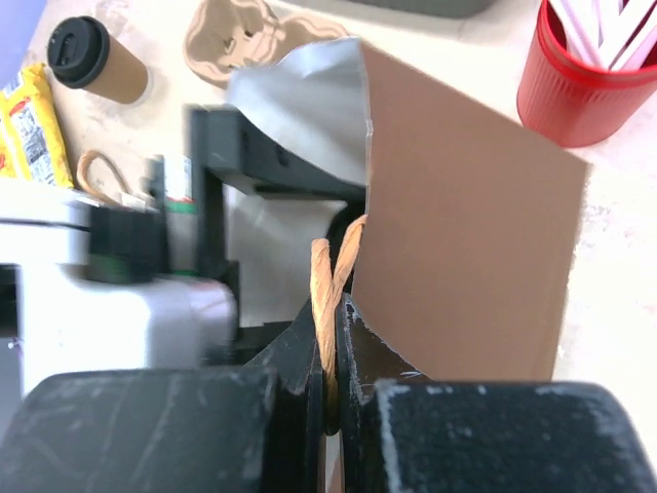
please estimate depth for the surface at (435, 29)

approx. 45.1cm

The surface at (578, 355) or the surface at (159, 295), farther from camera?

the surface at (578, 355)

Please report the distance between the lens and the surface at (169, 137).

approx. 55.6cm

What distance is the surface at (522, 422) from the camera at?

approx. 3.1cm

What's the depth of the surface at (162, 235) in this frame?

approx. 13.5cm

